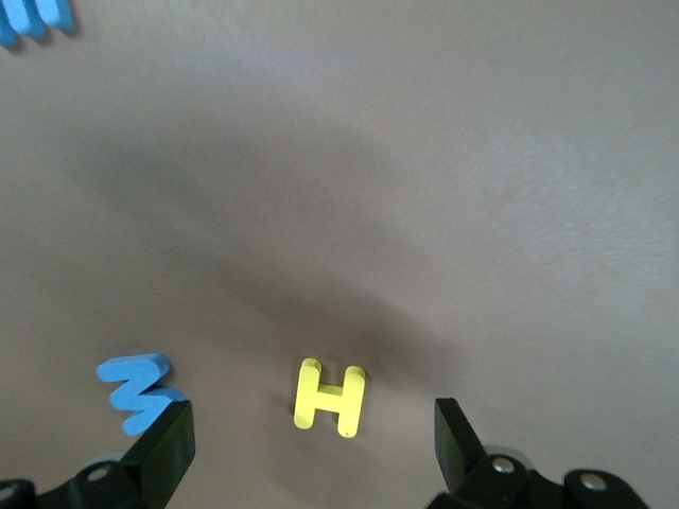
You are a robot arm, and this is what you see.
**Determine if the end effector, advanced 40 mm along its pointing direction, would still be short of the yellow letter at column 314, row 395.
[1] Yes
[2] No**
[2]

